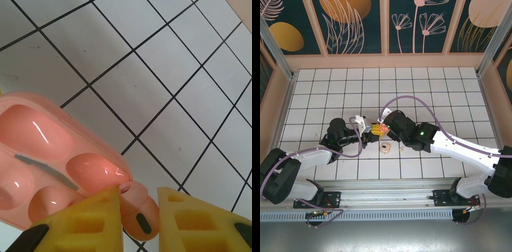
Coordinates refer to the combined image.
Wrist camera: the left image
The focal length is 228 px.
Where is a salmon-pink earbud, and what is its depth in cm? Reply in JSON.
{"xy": [142, 217], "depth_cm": 8.1}
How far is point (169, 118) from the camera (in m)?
0.359
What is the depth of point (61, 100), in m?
0.291
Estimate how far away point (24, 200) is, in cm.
7.8
